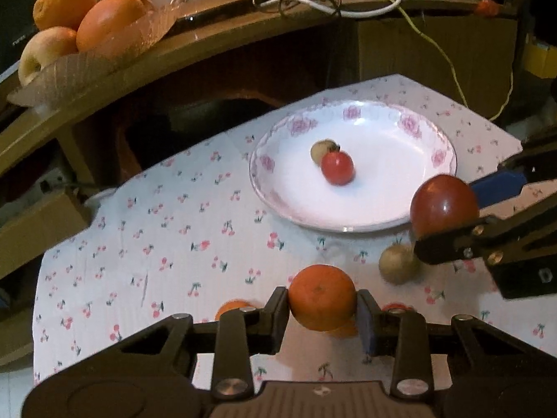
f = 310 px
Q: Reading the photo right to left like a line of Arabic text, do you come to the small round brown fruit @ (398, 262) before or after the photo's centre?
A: before
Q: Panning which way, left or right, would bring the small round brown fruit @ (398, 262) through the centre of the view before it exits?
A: right
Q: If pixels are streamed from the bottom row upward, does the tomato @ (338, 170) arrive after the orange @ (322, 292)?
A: yes
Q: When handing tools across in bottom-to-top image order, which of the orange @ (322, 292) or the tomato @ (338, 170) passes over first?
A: the orange
